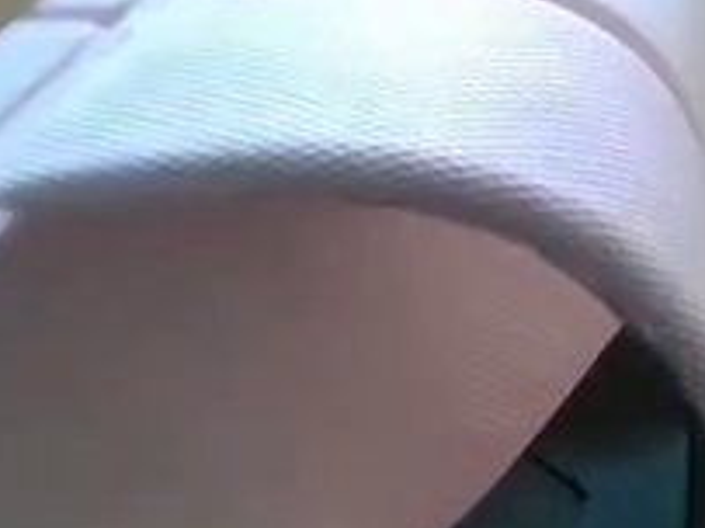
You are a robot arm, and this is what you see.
Can you tell how far pixel column 415, row 60 is from the camera? In millimeters, please.
Answer:
It's about 90 millimeters away.
Tell me the distance from the viewpoint to pixel column 102, row 123. In millimeters, please.
Answer:
About 93 millimeters.
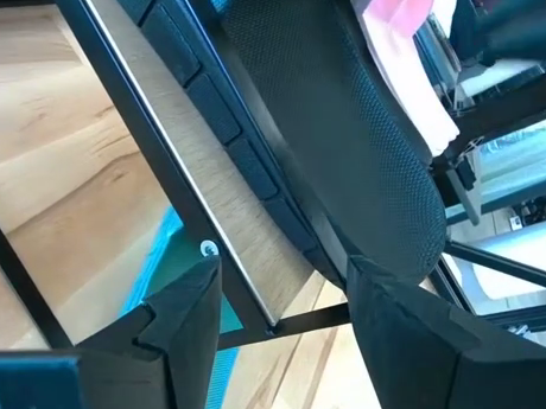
Can you tell how far pixel column 76, row 152 is from the camera? In millimeters, please.
Answer:
It's about 284 millimeters away.
Tell me the distance from the viewpoint to pixel column 124, row 171. In millimeters, please.
Answer:
About 313 millimeters.
